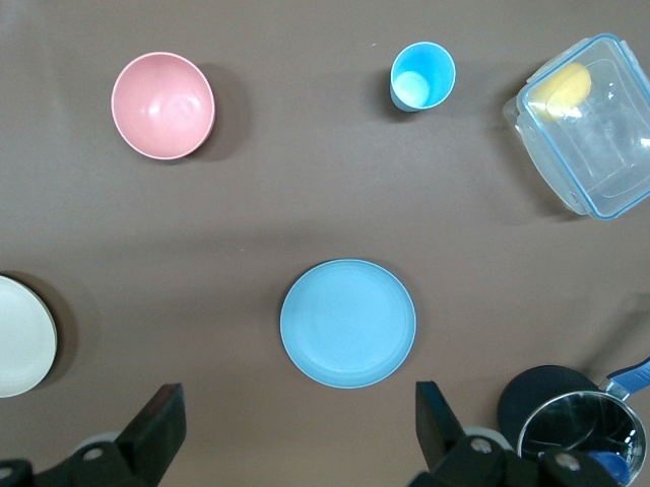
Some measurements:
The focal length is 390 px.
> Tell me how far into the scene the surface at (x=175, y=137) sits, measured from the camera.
approximately 55.5 centimetres
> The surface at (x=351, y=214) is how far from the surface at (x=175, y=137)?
approximately 27.5 centimetres
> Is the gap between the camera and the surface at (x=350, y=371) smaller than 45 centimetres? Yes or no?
no
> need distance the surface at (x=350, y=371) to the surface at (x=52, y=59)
approximately 63.1 centimetres
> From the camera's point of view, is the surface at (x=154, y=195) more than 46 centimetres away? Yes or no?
yes
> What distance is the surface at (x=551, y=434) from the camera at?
approximately 56.3 centimetres
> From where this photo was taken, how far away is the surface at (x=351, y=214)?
approximately 57.5 centimetres
